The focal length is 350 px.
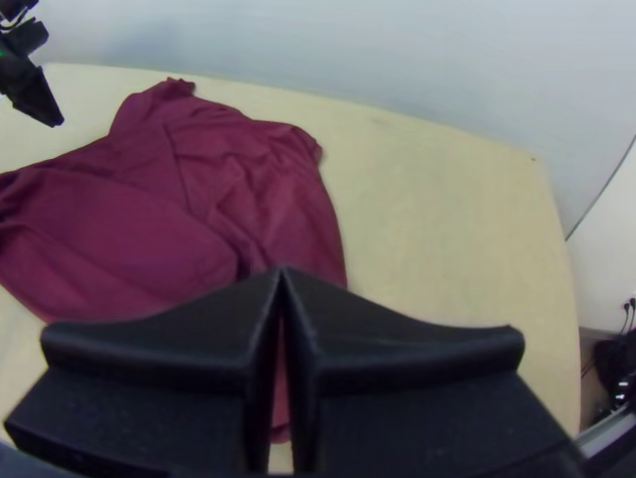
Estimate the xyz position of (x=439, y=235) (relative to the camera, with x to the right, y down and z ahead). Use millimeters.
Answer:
(147, 0, 401)

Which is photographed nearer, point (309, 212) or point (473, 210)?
point (309, 212)

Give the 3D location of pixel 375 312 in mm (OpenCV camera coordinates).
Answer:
(11, 14, 65)

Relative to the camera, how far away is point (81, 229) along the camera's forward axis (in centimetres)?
34.7

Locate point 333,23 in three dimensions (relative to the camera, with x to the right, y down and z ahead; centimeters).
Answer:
(3.7, -40.4, 56.5)

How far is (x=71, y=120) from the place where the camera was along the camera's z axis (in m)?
0.484

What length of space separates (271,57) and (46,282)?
1.982ft

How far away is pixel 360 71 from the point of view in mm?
632

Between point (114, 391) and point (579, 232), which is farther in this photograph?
point (579, 232)

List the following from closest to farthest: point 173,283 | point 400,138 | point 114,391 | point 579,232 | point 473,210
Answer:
1. point 114,391
2. point 173,283
3. point 473,210
4. point 400,138
5. point 579,232

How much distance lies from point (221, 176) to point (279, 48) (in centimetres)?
38.1

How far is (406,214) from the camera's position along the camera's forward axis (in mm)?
417

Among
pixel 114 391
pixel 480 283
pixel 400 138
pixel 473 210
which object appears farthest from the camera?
pixel 400 138

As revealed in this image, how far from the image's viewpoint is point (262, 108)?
0.534 metres

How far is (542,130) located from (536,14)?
0.830ft

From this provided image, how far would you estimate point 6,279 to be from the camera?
291mm

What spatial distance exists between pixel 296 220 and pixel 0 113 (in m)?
0.743

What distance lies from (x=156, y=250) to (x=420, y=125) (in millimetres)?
447

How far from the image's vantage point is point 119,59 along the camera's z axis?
29.06 inches

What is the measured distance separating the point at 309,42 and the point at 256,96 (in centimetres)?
17.9

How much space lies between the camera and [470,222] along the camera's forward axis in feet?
1.370

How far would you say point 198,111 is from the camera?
503 mm

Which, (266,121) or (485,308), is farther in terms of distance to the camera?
(266,121)
